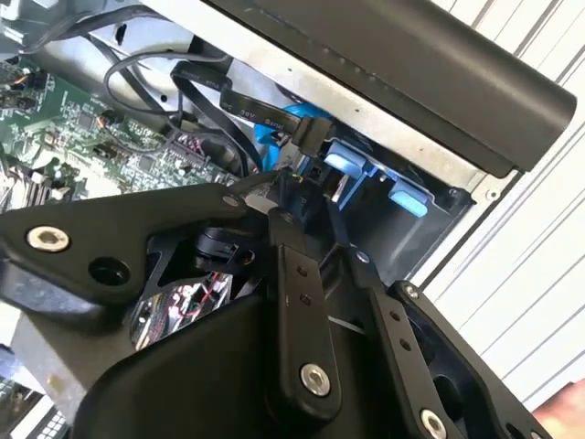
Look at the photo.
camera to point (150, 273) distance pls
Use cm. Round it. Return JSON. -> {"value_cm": 9}
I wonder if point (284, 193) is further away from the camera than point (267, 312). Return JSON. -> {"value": true}
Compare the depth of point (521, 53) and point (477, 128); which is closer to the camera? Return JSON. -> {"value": "point (477, 128)"}
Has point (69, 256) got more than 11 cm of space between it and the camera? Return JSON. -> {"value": false}
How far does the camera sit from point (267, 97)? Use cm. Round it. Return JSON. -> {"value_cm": 20}
